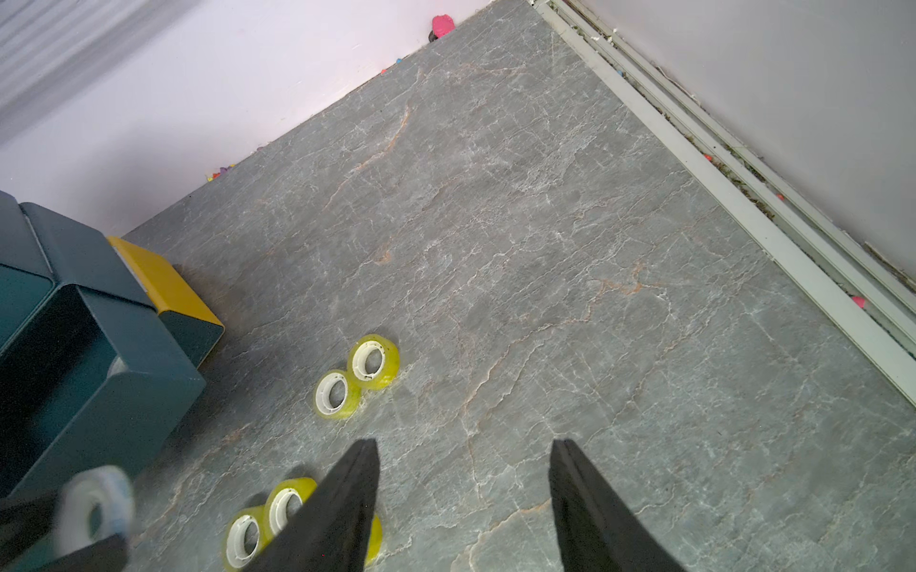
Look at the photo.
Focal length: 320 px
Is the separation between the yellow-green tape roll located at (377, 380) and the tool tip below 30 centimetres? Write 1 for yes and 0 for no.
1
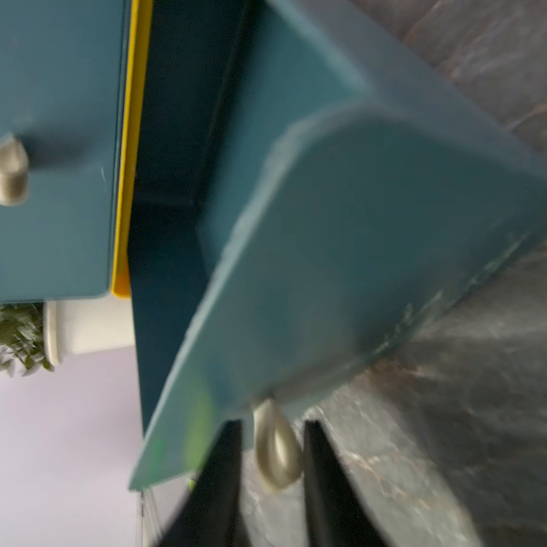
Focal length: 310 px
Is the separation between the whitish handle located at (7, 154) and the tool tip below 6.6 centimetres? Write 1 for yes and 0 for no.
0
